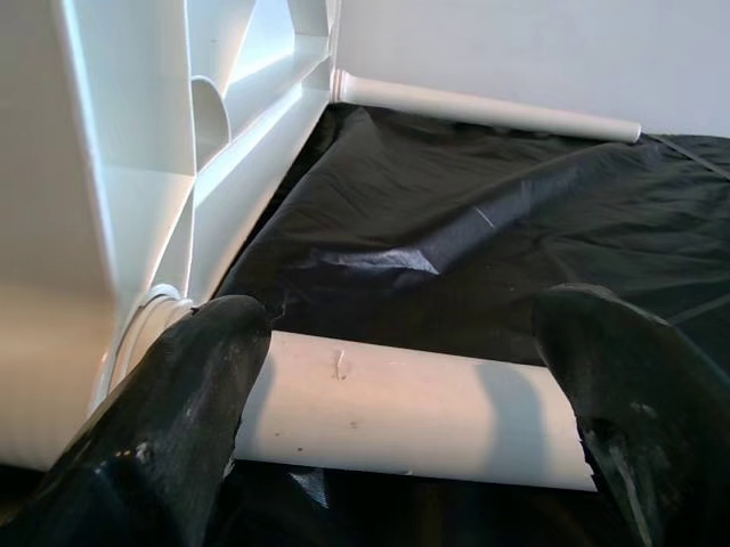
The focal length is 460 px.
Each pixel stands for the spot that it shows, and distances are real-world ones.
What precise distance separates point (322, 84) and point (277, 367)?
1.384 feet

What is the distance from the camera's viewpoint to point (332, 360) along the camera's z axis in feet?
0.410

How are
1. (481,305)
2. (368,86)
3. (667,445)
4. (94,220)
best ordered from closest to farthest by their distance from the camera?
(667,445) < (94,220) < (481,305) < (368,86)

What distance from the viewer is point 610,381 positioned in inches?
2.87

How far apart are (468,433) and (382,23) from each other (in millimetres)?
513

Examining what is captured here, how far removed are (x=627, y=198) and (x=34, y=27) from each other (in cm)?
40.3

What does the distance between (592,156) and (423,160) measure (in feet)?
0.537

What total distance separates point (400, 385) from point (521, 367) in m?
0.040

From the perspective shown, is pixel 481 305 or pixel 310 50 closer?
pixel 481 305

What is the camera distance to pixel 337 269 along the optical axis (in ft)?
0.724

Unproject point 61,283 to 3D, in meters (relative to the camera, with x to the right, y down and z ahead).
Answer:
(-0.069, 0.004, 0.104)

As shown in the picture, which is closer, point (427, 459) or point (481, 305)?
point (427, 459)

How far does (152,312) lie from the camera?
0.376ft

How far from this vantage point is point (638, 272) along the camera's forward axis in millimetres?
262

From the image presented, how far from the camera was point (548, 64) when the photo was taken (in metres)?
0.560

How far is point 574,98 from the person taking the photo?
0.578 m

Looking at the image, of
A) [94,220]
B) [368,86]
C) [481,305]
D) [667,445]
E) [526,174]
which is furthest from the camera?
[368,86]

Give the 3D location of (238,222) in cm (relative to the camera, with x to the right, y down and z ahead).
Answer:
(-6.5, -2.2, 23.7)

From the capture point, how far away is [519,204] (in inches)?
12.83

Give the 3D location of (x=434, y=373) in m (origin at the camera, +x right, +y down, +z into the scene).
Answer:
(0.019, 0.030, 0.130)

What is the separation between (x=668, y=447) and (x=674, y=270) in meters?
0.252

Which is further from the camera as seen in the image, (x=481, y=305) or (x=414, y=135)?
(x=414, y=135)

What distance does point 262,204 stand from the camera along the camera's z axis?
0.881ft
